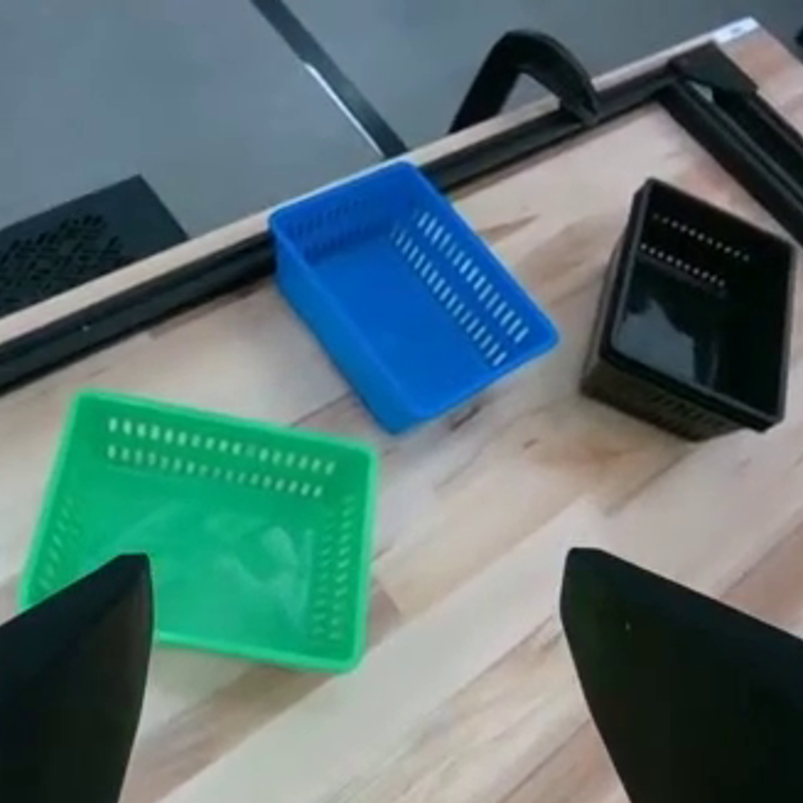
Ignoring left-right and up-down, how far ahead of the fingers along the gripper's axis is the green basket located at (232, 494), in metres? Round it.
0.31 metres
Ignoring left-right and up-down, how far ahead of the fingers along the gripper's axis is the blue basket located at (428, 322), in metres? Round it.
0.43 metres
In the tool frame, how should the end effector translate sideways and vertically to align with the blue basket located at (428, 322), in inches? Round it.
right 3 inches, down 2 inches
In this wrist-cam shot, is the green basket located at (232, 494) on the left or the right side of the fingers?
left
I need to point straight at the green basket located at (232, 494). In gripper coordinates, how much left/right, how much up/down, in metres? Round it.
left 0.04 metres, down 0.12 metres
